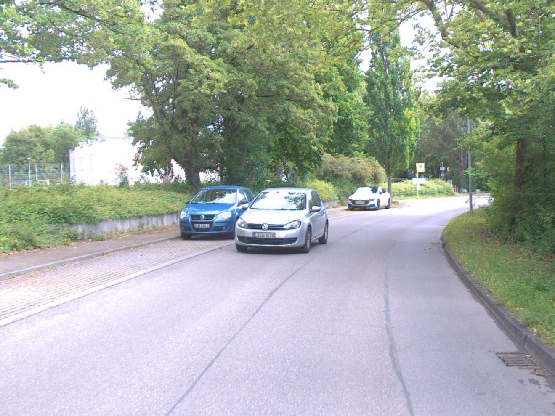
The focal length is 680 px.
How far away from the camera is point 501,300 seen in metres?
8.55

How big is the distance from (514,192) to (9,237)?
13.2 m

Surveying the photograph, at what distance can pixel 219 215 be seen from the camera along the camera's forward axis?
754 inches

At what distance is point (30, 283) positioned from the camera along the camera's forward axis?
11.0 metres

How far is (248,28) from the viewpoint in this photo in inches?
683

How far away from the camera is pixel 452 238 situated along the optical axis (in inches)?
688

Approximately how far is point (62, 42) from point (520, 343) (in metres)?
18.0

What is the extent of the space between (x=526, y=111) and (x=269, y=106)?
1648 cm

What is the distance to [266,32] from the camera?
14.3 m

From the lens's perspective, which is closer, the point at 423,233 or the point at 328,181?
the point at 423,233

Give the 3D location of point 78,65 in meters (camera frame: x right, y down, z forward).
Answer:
(-5.90, -4.05, 20.58)

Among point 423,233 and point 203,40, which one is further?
point 203,40

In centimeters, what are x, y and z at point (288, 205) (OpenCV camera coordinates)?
(31, -6, 1919)

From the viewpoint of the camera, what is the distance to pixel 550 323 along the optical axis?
6742 mm

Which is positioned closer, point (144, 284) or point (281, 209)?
point (144, 284)

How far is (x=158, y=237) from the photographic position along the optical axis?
1938 centimetres

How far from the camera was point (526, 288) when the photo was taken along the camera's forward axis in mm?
8575

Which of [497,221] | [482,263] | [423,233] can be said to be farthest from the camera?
[423,233]

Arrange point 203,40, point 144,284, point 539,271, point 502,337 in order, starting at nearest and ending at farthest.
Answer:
point 502,337 < point 539,271 < point 144,284 < point 203,40

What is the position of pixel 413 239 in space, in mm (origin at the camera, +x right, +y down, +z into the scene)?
(4088, 895, 20216)

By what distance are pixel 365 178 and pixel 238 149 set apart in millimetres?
22114

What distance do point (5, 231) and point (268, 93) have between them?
15.2 meters

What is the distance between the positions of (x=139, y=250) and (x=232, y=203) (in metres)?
3.98
